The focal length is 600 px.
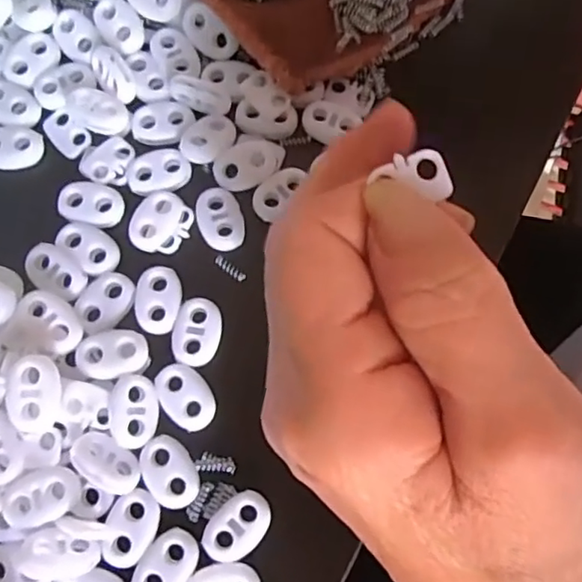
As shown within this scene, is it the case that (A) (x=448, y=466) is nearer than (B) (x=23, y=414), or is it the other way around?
(A) (x=448, y=466)

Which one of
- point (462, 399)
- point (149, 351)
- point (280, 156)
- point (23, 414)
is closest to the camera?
point (462, 399)

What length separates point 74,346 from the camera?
19.2 cm

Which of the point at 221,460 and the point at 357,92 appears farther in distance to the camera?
the point at 357,92

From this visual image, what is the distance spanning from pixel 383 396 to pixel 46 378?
0.373 ft

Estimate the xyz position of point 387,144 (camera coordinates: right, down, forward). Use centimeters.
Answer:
(2.6, -3.9, 16.0)

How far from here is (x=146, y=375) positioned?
7.69 inches

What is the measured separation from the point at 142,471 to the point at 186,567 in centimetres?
3.1

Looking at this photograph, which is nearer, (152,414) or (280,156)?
(152,414)

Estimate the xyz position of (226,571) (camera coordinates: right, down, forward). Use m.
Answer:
(-0.019, 0.084, 0.179)

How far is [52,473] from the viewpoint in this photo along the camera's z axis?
17.8cm

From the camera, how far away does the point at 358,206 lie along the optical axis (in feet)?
0.431

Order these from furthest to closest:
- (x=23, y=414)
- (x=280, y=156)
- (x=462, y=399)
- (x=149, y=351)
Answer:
(x=280, y=156)
(x=149, y=351)
(x=23, y=414)
(x=462, y=399)

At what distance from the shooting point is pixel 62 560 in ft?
0.567

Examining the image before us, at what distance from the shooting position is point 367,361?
0.372 feet

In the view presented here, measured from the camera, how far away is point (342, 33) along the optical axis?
0.227 metres

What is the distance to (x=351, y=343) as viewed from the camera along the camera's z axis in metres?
0.114

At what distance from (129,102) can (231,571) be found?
0.538 feet

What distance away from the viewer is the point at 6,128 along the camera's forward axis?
215 millimetres

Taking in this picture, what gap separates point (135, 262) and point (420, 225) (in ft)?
0.373

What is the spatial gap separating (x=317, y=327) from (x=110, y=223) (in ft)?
0.386

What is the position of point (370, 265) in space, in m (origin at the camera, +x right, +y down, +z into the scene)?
(0.017, -0.005, 0.129)

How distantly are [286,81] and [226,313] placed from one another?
0.280 feet
